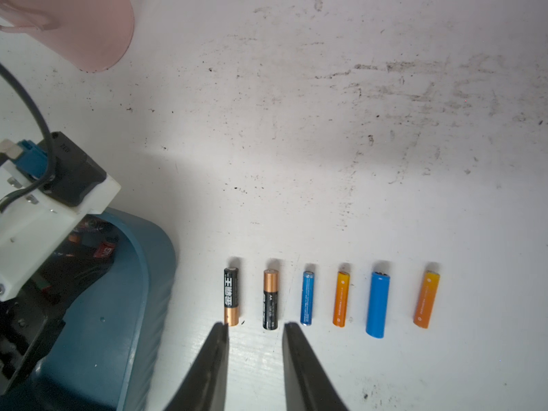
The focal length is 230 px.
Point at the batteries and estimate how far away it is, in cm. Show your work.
Location: (307, 297)
Edge pixels: (305, 324), (309, 271)
Apparent size = √((309 − 305)² + (324 − 271)²) = 53 px
True size ≈ 4.5 cm
Distance = focal length × true size ÷ apparent size = 230 × 4.5 ÷ 53 = 19.5 cm
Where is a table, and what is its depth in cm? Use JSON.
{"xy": [383, 178], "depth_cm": 20.4}
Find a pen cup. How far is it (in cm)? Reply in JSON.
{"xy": [91, 35], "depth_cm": 21.5}
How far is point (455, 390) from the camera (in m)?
0.194
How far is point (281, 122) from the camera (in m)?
0.219
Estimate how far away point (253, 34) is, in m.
0.225
